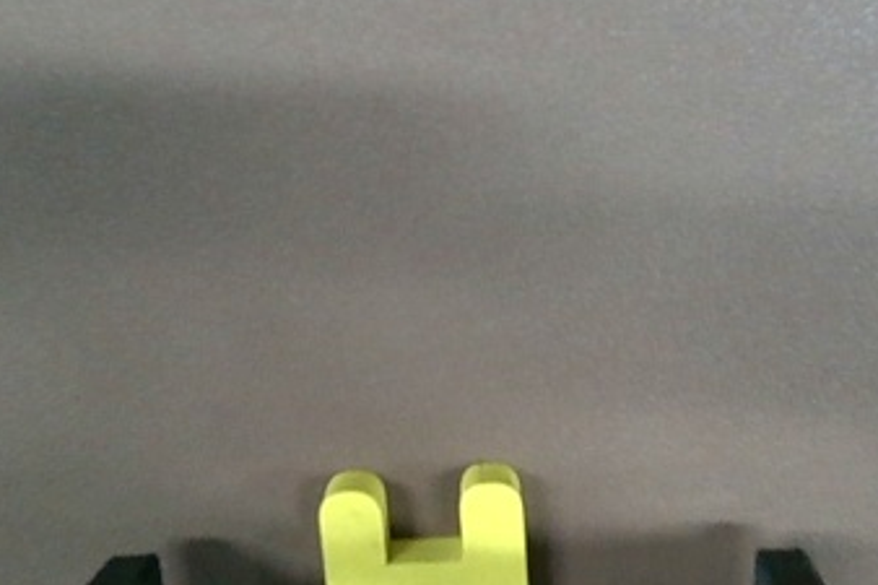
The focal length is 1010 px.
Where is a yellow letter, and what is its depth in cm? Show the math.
Pixel: (474, 573)
Edges: (328, 583), (525, 571)
Size in pixels = √((525 − 328)² + (583 − 571)²) = 197 px
True size ≈ 2.8 cm
Depth = focal length × true size / size in pixels = 1010 × 2.8 / 197 = 14.4 cm
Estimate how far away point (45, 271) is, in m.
0.146
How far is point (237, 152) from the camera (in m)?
0.143
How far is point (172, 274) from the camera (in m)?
0.146
